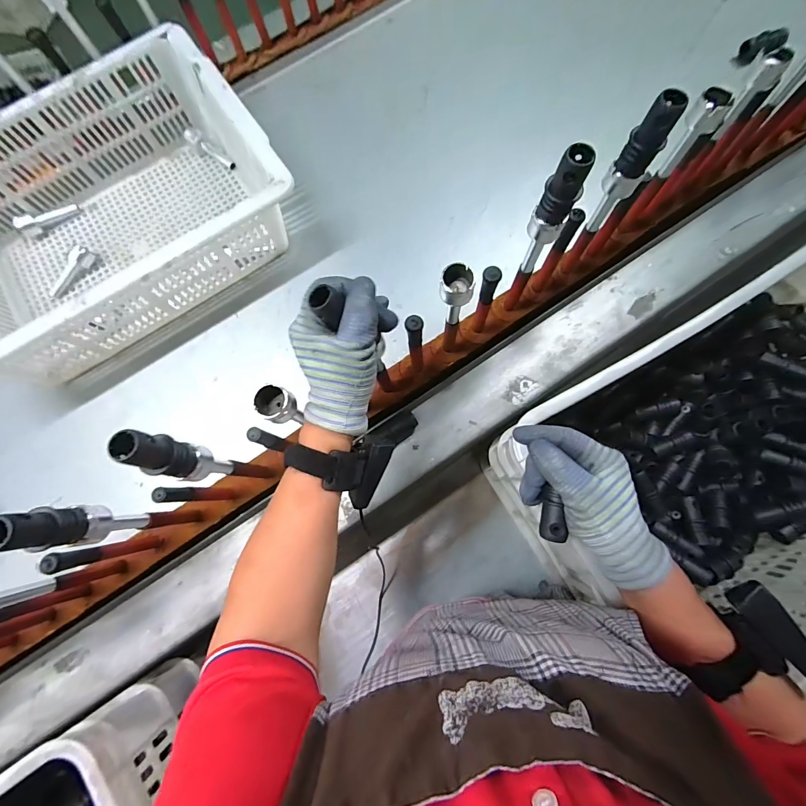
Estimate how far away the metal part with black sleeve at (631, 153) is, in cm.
37.9
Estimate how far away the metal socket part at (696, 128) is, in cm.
42.6
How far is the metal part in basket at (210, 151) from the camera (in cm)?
63.5
